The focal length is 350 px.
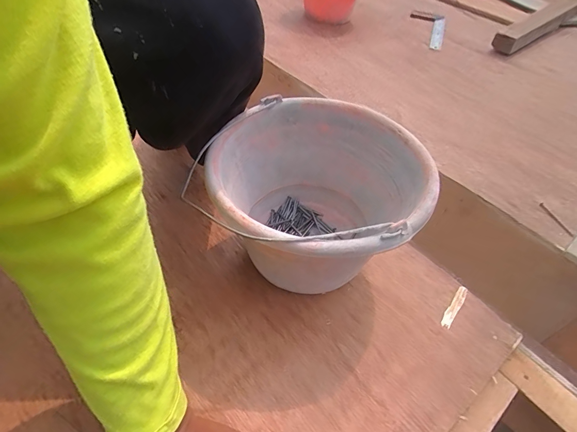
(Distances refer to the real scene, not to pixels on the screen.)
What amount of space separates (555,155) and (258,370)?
0.754m

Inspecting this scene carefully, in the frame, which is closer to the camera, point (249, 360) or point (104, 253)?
point (104, 253)

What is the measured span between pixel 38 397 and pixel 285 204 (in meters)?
0.368

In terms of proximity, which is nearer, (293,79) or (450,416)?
(450,416)

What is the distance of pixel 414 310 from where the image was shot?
44.7 cm

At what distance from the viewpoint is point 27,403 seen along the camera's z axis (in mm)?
348

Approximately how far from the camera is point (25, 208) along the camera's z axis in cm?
18.1

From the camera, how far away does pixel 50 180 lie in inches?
6.94

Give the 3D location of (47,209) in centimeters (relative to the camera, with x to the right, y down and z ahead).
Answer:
(-12.7, -0.3, 18.4)

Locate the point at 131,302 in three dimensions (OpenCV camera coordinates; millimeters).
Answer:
(-106, 58, 236)

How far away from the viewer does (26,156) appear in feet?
0.532

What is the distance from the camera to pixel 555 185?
2.228 ft

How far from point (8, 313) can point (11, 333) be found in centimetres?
3.1

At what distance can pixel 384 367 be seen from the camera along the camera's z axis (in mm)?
394

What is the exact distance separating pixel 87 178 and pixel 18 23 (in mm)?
76

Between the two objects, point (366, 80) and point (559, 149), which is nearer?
point (559, 149)

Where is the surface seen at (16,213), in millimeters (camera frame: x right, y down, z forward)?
(-141, -1, 182)

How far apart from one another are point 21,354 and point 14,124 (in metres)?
0.336

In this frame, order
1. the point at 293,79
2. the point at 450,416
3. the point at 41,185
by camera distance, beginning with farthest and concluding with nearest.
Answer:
the point at 293,79 → the point at 450,416 → the point at 41,185

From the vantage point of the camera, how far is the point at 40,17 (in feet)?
0.487

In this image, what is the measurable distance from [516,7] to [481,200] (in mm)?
1260

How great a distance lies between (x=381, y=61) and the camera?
96.2 centimetres

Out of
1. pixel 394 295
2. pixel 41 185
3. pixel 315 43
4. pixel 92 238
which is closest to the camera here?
pixel 41 185
